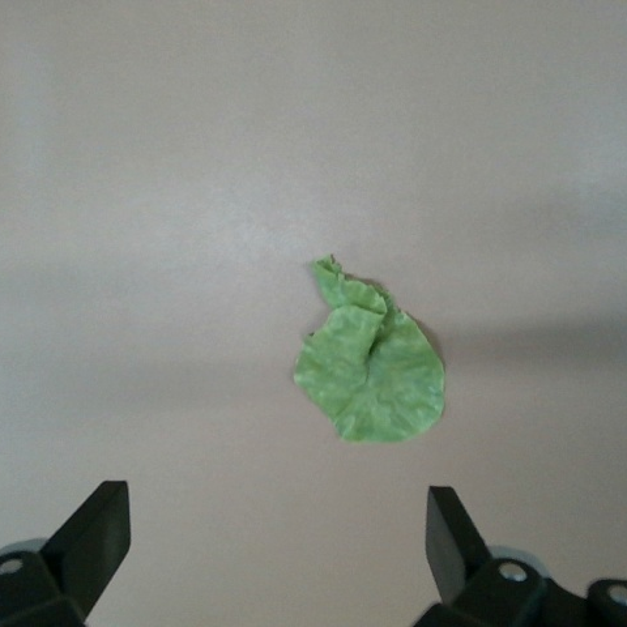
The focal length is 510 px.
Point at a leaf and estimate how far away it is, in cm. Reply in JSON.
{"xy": [372, 372], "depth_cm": 38.3}
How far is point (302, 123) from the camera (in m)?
0.36
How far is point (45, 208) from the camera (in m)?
0.42
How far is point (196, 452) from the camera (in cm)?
43.2
